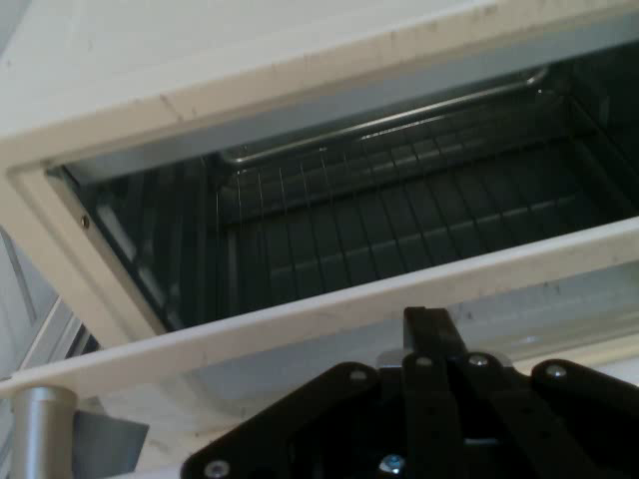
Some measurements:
(1) What is the depth value of point [90, 40]? Measure in meters. Format: JSON
Solution: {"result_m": 0.305}
(2) What is the depth value of point [202, 140]? Measure in meters. Format: JSON
Solution: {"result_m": 0.286}
(3) What is the depth value of point [103, 63]? Measure in meters. Format: JSON
Solution: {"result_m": 0.281}
(4) What is the depth value of point [546, 30]? Measure in meters. Format: JSON
Solution: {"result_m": 0.250}
(5) What is the depth value of point [268, 264]? Measure in meters. Format: JSON
Solution: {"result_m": 0.558}
